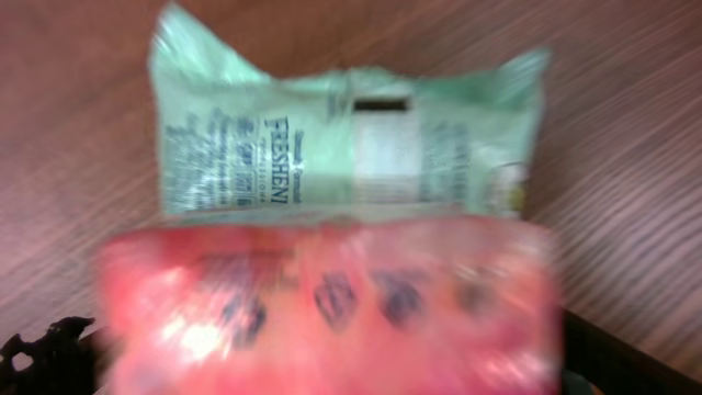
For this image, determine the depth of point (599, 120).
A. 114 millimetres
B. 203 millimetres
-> B
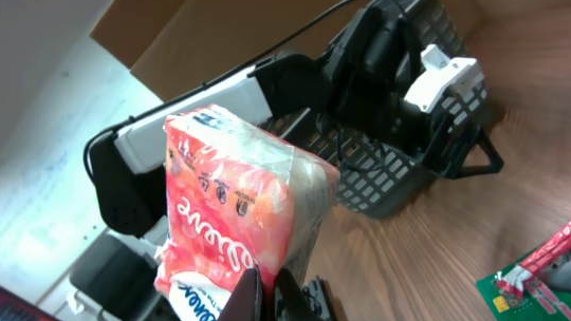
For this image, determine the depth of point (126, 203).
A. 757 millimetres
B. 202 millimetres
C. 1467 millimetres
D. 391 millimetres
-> D
